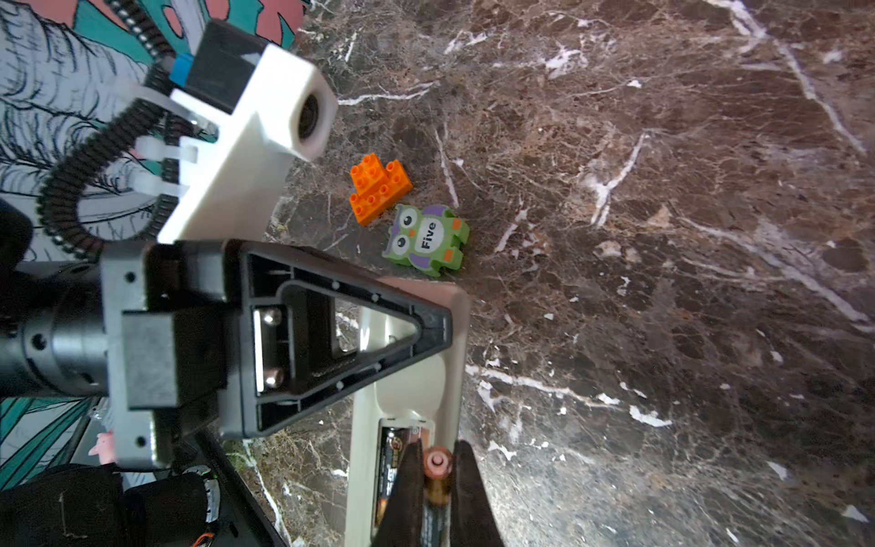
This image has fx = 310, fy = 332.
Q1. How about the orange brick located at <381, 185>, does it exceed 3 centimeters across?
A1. yes

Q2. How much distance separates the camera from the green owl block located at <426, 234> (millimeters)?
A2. 257

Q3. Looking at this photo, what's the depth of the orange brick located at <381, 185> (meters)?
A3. 0.299

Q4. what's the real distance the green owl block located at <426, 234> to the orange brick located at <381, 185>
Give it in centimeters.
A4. 8.0

